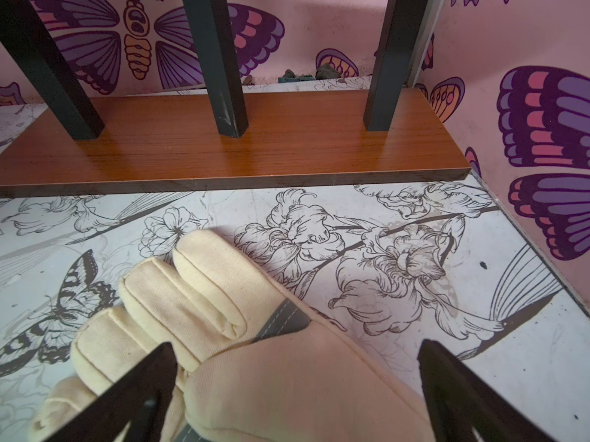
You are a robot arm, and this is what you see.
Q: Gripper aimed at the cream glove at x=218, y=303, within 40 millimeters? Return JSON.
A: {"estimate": false}
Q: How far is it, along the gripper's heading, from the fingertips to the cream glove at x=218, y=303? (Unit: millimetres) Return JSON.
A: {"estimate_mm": 60}
